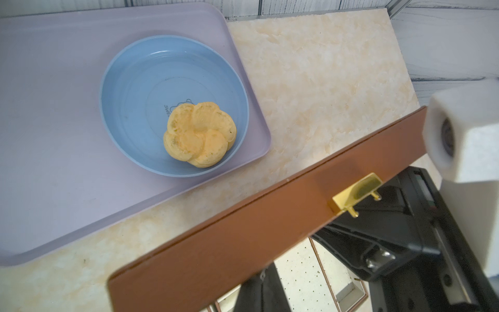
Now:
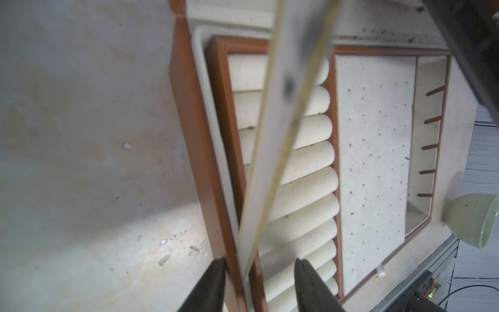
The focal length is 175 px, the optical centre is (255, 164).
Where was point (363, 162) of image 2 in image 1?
[297, 278]
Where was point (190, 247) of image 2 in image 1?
out of view
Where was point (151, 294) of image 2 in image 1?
out of view
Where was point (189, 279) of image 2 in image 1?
out of view
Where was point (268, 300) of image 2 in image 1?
out of view
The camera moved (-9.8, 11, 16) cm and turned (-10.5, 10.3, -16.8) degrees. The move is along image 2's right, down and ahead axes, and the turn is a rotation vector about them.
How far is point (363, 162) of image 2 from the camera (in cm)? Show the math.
Same point in image 1: (297, 278)
Lens distortion: small, but non-square pixels can throw off triangulation
Estimated depth: about 11.7 cm
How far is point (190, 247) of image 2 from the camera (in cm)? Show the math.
Same point in image 1: out of view, so can't triangulate
Estimated depth: about 12.8 cm
